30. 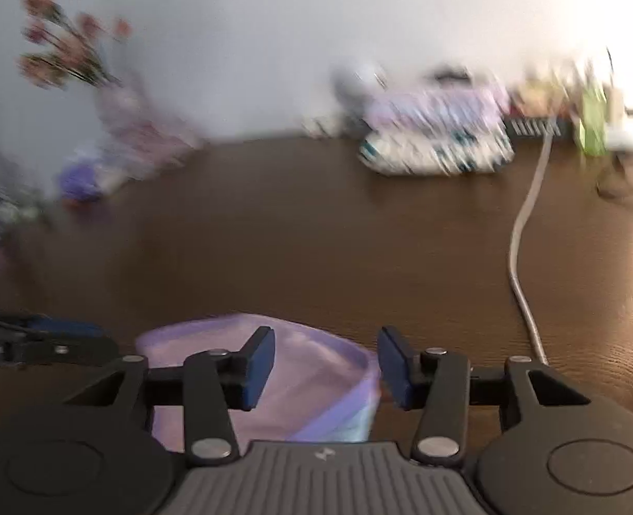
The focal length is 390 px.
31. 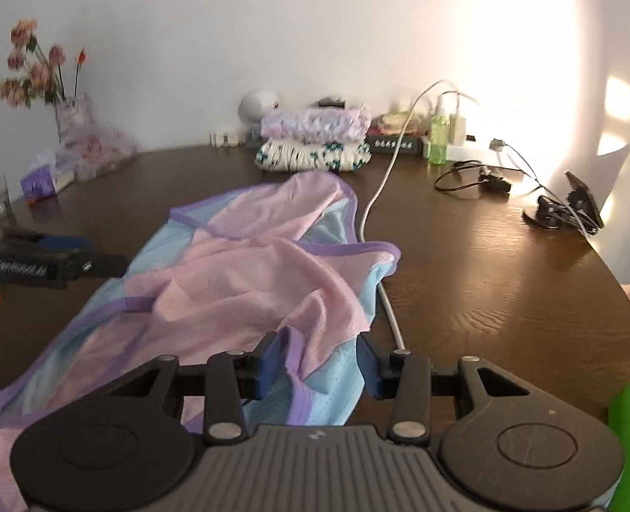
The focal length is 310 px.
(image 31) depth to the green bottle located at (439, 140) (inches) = 19.8
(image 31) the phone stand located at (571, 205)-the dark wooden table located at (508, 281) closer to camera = dark wooden table
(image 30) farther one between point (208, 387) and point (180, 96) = point (180, 96)
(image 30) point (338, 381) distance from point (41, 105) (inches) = 66.4
